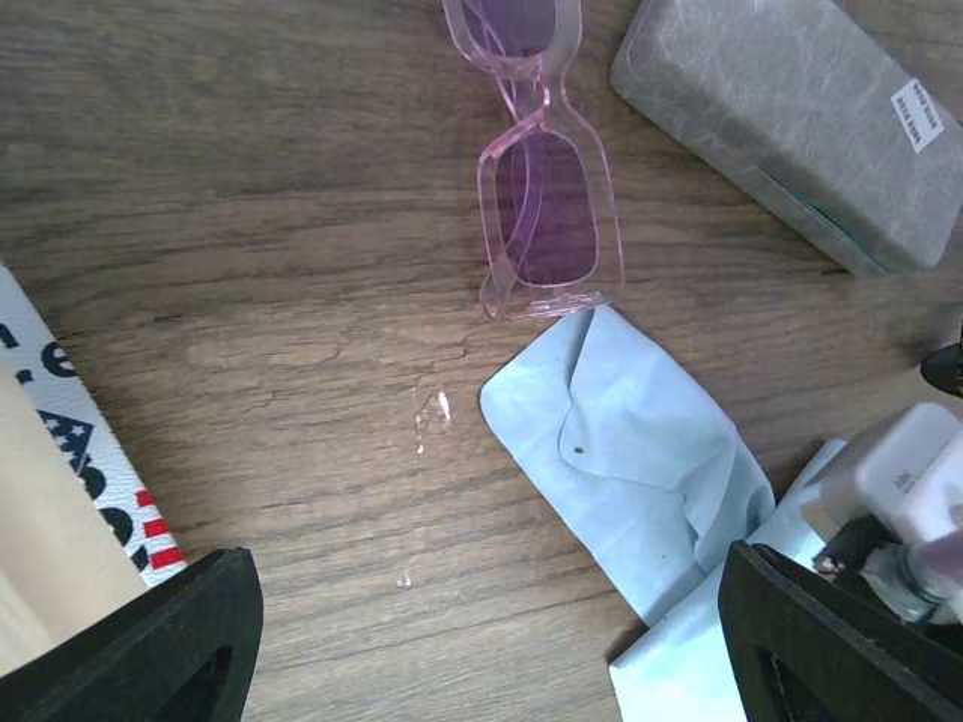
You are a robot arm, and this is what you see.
**Question:** Say the move that gets the fingers lined up with the grey case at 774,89.
**Answer:** right 10.5 centimetres and up 7.4 centimetres

**Question:** Is the closest approach of the TCP's axis to the cloth at 640,462 within 4 centimetres?
**Answer:** no

**Question:** Given the gripper's current pointing direction, how far ahead of the fingertips is the cloth at 640,462?
**Answer:** approximately 12.8 centimetres

**Question:** Along the approach vector, what's the offset from the TCP to the grey case?
**Answer:** approximately 16.8 centimetres

